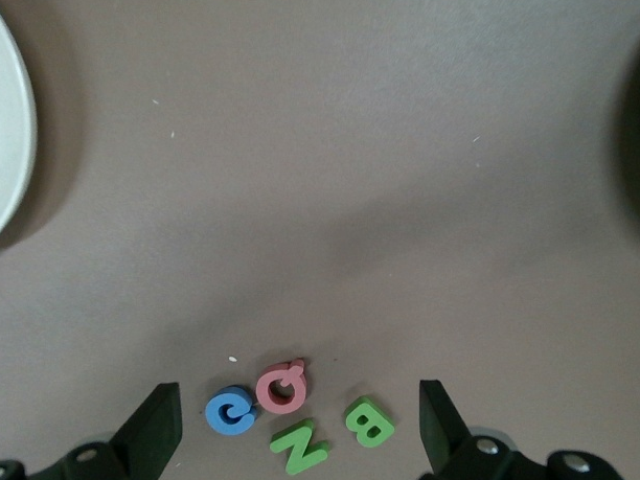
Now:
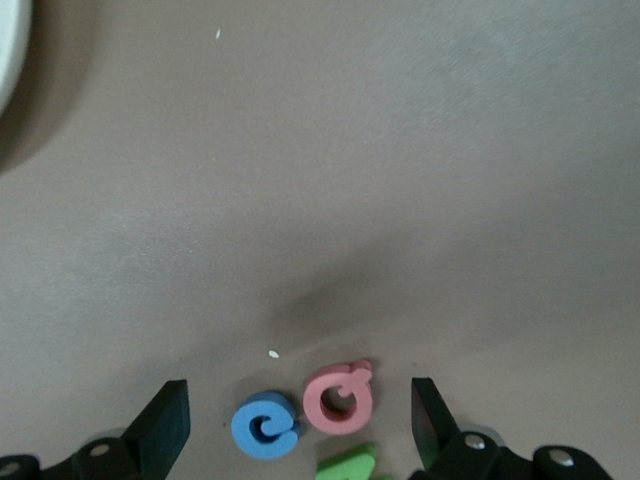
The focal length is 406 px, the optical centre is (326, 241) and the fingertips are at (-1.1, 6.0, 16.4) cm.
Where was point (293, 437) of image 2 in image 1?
[251, 418]
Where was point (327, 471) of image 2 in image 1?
[278, 440]
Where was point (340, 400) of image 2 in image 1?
[283, 389]
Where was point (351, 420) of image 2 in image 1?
[292, 403]
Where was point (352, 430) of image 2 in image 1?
[293, 410]
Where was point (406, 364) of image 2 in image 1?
[330, 360]
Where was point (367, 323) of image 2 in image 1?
[299, 331]
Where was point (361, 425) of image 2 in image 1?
[299, 406]
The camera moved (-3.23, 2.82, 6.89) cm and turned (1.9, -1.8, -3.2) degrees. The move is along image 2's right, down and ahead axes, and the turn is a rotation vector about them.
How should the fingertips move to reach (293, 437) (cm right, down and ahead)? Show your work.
Same point in image 1: (251, 418)
Lens distortion: small
Without the rotation = (251, 418) rotated by (-1.9, 1.8, 3.2) degrees = (253, 429)
Shift in x = 253 - 293 = -40 px
Pixels from centre = 253 - 326 = -73 px
Depth = (focal length * move right - pixels from centre * move ahead) / shift = (406 * (-3.23) - (-73) * 6.89) / (-40) = (-1311.38 - (-502.97)) / (-40) = -808.41 / (-40) = 20.2 cm
Right of the camera ≈ -1.7 cm
Down from the camera ≈ 9.9 cm
Offset = (right, down, depth) - fingertips = (-1.7, 9.9, 20.2) - (-1.1, 6.0, 16.4) = (-0.6, 3.9, 3.8) cm
Would the fingertips close on that exact spot? no
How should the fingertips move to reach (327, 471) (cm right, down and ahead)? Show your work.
Same point in image 1: (278, 440)
Lens distortion: small
Without the rotation = (278, 440) rotated by (-1.9, 1.8, 3.2) degrees = (279, 454)
Shift in x = 279 - 327 = -48 px
Pixels from centre = 279 - 326 = -47 px
Depth = (focal length * move right - pixels from centre * move ahead) / shift = (406 * (-3.23) - (-47) * 6.89) / (-48) = (-1311.38 - (-323.83)) / (-48) = -987.55 / (-48) = 20.6 cm
Right of the camera = (x - centre x) * depth / focal length = (327 - 326) * 20.6 / 406 = 0.1 cm
Down from the camera = (y - centre y) * depth / focal length = (471 - 241) * 20.6 / 406 = 11.7 cm
Offset = (right, down, depth) - fingertips = (0.1, 11.7, 20.6) - (-1.1, 6.0, 16.4) = (1.2, 5.7, 4.2) cm
Would the fingertips close on that exact spot? no
